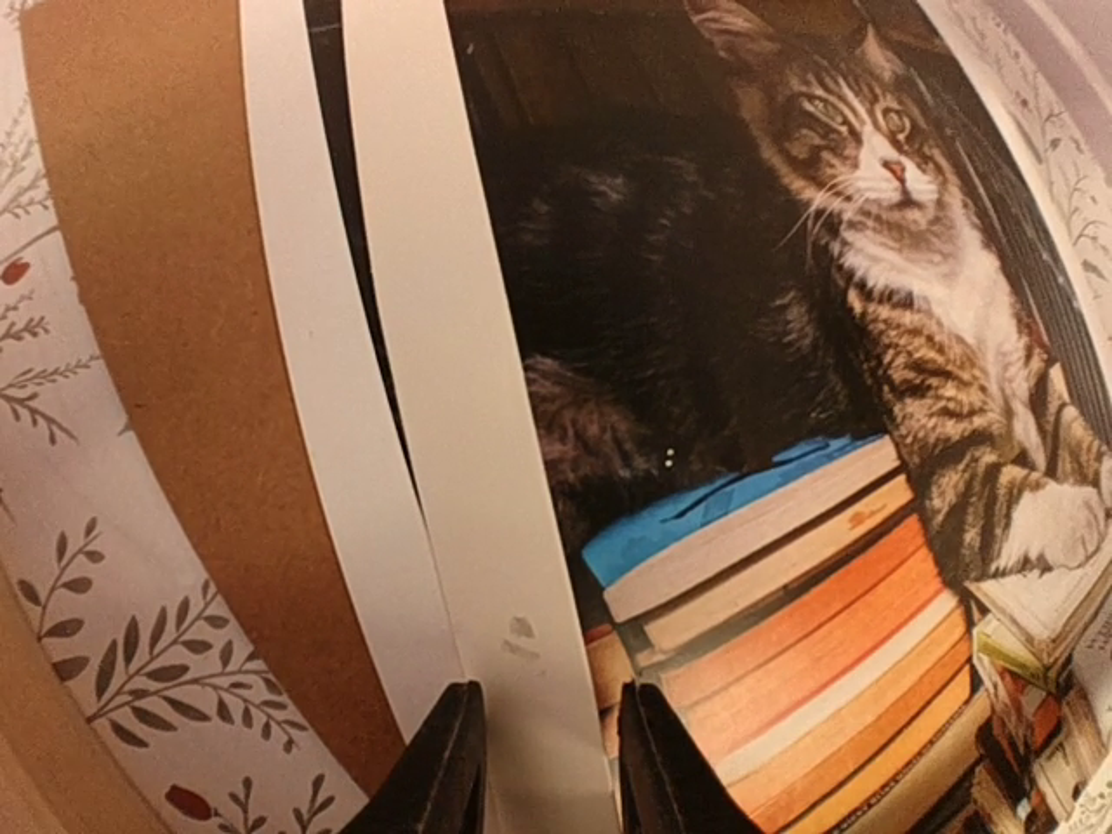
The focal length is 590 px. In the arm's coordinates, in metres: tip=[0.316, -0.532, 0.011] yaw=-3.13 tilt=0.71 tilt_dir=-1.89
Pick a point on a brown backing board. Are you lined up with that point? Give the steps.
Brown backing board: at (157, 261)
Spot straight below the gripper: (546, 702)
Gap right in the image ≈ -0.079 m
Gap up in the image ≈ 0.080 m
Image right, in the arm's axes = (cos(yaw), sin(yaw)) = (cos(-3.13), sin(-3.13)) = (-1.000, -0.012)
Image up, in the arm's axes = (-sin(yaw), cos(yaw)) = (0.012, -1.000)
Move = gap right * image right + gap up * image up = -0.079 * (-1.000, -0.012) + 0.080 * (0.012, -1.000) = (0.080, -0.079) m
Target = tip + move = (0.316, -0.532) + (0.080, -0.079) = (0.396, -0.611) m
Distance to move = sqrt(0.080^2 + (-0.079)^2) = 0.112 m
Lined up (within 0.02 m)? 0.112 >= 0.02, so no
